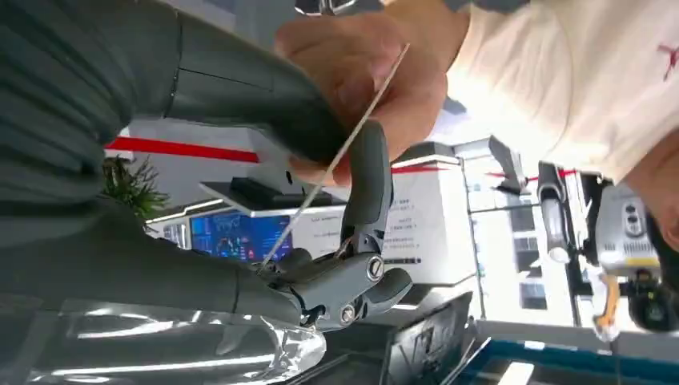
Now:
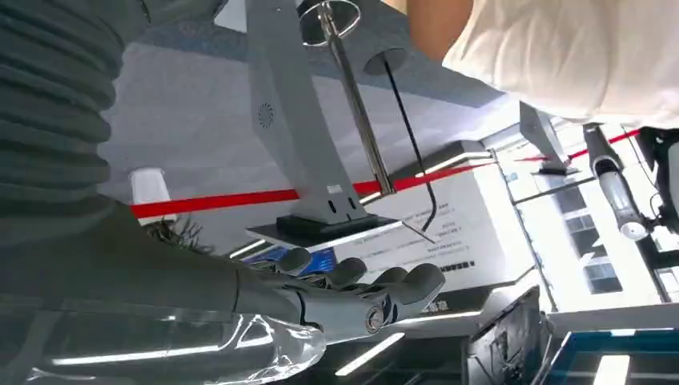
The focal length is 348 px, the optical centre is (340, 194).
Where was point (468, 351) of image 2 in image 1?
[394, 339]
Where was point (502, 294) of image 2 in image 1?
[438, 294]
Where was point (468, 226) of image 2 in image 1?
[423, 225]
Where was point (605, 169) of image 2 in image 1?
[548, 196]
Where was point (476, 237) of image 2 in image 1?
[427, 236]
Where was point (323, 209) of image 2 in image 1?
[279, 178]
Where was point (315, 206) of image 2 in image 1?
[272, 174]
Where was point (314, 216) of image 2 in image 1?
[269, 183]
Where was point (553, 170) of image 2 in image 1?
[511, 188]
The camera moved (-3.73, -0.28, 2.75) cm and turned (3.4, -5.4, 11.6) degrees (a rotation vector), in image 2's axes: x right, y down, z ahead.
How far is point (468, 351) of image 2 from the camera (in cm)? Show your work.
Same point in image 1: (394, 339)
Lens distortion: small
Without the rotation = (394, 339) rotated by (-3.4, 5.4, -11.6) degrees = (462, 349)
Parallax in x = 462 - 468 = -6 px, too small to triangulate
Estimated depth ≈ 233.7 cm
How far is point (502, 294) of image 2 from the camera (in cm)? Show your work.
Same point in image 1: (438, 294)
Lens distortion: small
Without the rotation = (438, 294) rotated by (-3.4, 5.4, -11.6) degrees = (498, 294)
Parallax in x = 498 - 502 = -4 px, too small to triangulate
Estimated depth ≈ 501.8 cm
